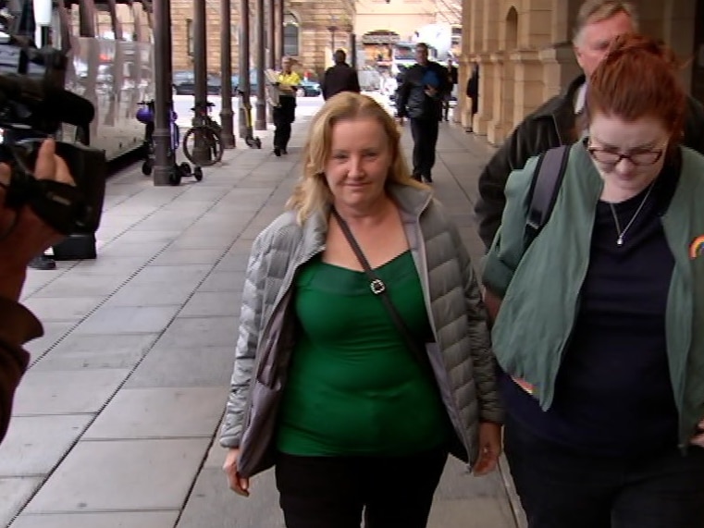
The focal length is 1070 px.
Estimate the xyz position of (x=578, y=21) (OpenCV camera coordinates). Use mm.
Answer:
(677, -724, 3188)

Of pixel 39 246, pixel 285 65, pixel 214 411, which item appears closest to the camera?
pixel 39 246

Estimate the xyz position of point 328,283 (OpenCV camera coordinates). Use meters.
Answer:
(-0.06, 0.05, 2.78)

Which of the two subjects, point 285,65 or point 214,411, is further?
point 285,65

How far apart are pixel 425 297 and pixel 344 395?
13.0 inches

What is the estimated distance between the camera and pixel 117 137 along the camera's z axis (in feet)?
58.7

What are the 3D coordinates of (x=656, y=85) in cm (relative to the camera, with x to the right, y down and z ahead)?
(67, -40, 236)

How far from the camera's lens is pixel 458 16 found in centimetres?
6666

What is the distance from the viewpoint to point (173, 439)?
17.1 feet

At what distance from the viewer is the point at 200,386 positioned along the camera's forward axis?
600 cm

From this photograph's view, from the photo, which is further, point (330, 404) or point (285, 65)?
point (285, 65)

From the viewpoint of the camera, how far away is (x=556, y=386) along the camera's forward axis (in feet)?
8.37

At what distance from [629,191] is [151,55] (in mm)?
21008

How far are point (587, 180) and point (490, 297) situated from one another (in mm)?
494

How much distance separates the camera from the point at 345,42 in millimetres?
67762

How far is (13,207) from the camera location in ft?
5.05

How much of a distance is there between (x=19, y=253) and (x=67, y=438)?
12.5ft

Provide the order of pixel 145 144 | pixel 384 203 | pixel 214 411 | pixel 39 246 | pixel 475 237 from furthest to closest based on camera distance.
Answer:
pixel 145 144, pixel 475 237, pixel 214 411, pixel 384 203, pixel 39 246

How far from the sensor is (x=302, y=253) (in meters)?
2.80

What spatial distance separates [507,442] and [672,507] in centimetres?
46

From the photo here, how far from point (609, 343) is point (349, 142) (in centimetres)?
85

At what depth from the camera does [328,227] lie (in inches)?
112

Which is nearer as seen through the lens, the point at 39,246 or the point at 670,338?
the point at 39,246
